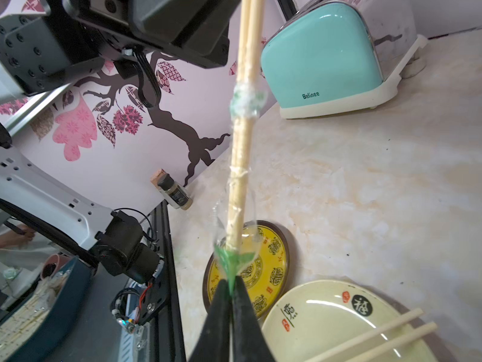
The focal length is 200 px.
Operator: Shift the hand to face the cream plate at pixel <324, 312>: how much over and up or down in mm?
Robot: right 98 and down 128
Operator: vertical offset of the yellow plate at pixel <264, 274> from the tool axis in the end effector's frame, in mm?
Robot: down 160
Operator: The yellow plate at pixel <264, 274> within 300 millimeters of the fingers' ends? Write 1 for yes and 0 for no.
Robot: 1
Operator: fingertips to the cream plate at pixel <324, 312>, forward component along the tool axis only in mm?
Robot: 68
